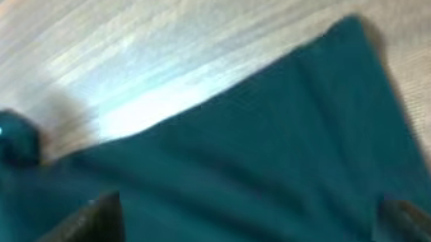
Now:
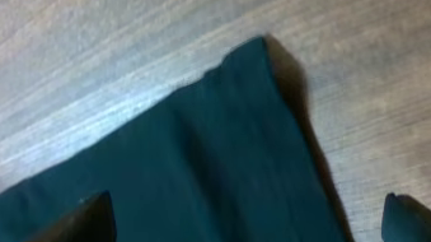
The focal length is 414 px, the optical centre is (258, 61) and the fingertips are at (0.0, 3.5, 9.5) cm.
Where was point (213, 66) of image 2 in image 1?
[320, 34]
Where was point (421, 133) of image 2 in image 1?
out of view
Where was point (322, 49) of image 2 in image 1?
[395, 21]
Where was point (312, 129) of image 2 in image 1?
[389, 69]
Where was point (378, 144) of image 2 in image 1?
out of view
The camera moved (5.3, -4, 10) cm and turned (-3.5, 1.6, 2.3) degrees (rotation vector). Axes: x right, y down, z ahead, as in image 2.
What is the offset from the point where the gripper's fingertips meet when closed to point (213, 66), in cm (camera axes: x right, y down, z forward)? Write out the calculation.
Same point in image 1: (320, 34)
Lens distortion: small
With the camera's turn undone = (320, 34) rotated by (3.5, -1.6, -2.3) degrees = (307, 6)
Disparity in x = 307 - 213 = 94 px
Pixels from centre = 307 - 258 = 49 px
Depth = (focal length · move right - pixels from centre · move ahead) / disparity = (414 · 5.3 - 49 · 10) / 94 = (2194.2 - 490) / 94 = 1704.2 / 94 = 18.1 cm
Right of the camera = (x - centre x) · depth / focal length = (213 - 258) · 18.1 / 414 = -2.0 cm
Down from the camera = (y - centre y) · depth / focal length = (66 - 61) · 18.1 / 414 = 0.2 cm
Offset = (right, down, depth) - fingertips = (-2.0, 0.2, 18.1) - (0.0, 3.5, 9.5) = (-2.0, -3.3, 8.6) cm
Between the fingers? no
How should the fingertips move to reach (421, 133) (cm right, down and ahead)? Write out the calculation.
Same point in image 1: out of view, so can't triangulate
Depth by eye ≈ 13.6 cm
Right of the camera = (x - centre x) · depth / focal length = (421 - 258) · 13.6 / 414 = 5.4 cm
Down from the camera = (y - centre y) · depth / focal length = (133 - 61) · 13.6 / 414 = 2.4 cm
Offset = (right, down, depth) - fingertips = (5.4, 2.4, 13.6) - (0.0, 3.5, 9.5) = (5.4, -1.1, 4.1) cm
Between the fingers? no
